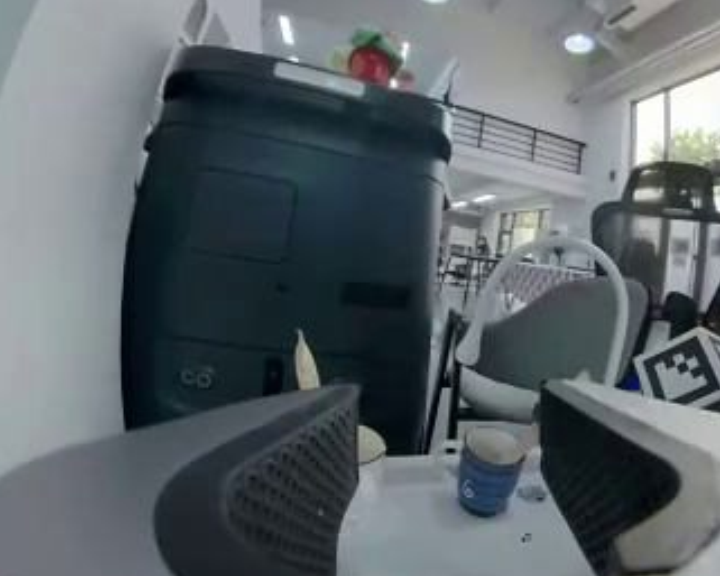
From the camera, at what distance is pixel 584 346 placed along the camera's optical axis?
59.1 centimetres

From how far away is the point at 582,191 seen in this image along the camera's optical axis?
5.612m

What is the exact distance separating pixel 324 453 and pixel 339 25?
6.468 metres

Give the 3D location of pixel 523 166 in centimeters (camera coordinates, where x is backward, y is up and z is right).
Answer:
(-549.8, 222.6, 300.7)

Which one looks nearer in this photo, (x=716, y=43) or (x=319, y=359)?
(x=319, y=359)

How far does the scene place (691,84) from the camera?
3034mm

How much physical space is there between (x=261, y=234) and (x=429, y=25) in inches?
243.22

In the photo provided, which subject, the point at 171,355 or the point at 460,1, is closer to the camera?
the point at 171,355

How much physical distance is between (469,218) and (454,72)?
281.6cm

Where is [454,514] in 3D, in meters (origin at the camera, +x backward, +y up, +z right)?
(-0.385, -0.284, 0.098)

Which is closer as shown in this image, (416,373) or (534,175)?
(416,373)

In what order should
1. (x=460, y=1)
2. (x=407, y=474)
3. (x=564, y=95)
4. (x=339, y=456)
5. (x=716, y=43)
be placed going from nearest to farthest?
1. (x=339, y=456)
2. (x=407, y=474)
3. (x=716, y=43)
4. (x=460, y=1)
5. (x=564, y=95)

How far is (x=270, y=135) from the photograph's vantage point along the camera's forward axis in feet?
1.592

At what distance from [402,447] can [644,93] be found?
22.642ft

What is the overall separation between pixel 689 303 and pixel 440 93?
588.1 cm

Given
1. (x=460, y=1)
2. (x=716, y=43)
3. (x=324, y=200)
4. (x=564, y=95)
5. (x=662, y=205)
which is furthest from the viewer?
(x=564, y=95)

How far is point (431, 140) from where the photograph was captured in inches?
20.59

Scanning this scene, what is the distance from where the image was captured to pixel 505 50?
4763mm

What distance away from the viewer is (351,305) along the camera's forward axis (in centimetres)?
54.6

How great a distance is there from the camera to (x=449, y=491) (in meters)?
0.415

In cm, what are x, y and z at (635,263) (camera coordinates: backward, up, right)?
(-84.1, 4.1, 85.9)

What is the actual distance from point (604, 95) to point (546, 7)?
82.36 inches

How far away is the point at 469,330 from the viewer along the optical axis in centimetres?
40.2
